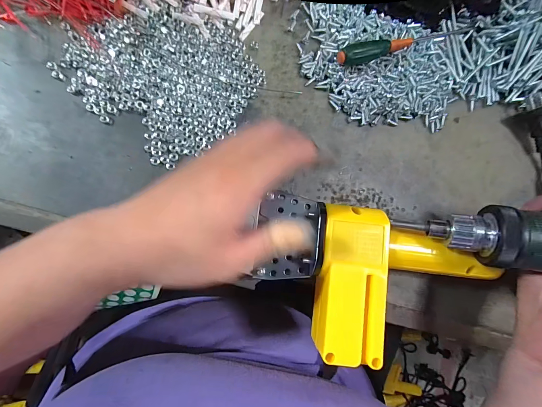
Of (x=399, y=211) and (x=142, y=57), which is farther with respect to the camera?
(x=399, y=211)

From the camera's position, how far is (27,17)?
0.23 meters

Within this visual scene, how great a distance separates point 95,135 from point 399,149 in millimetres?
276

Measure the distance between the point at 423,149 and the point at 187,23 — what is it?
253 millimetres

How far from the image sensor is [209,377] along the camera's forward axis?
0.17 metres

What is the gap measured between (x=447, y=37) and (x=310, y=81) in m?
0.15

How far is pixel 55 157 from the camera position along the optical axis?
8.89 inches

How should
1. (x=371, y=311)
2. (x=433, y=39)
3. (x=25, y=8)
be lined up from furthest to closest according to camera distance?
(x=433, y=39)
(x=25, y=8)
(x=371, y=311)

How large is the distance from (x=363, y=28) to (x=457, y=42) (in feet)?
0.34

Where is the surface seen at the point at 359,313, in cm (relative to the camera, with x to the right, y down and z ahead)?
(6.2, 7.8, 19.6)

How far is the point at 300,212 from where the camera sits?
0.22m

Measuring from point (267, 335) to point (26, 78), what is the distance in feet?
1.01

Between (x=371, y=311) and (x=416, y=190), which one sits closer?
(x=371, y=311)

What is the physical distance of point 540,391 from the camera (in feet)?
0.60

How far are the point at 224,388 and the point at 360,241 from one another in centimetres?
13.1

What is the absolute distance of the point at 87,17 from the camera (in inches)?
9.09

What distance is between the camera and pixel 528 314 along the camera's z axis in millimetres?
197

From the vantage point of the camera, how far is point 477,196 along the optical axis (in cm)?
28.1

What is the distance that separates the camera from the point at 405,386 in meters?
0.94

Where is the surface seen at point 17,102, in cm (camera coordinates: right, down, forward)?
(-20.5, -8.2, 22.4)

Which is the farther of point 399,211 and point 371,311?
point 399,211

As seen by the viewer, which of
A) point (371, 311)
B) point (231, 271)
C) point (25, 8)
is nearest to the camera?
point (231, 271)

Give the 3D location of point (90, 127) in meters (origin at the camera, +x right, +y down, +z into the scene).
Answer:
(-0.151, -0.064, 0.232)
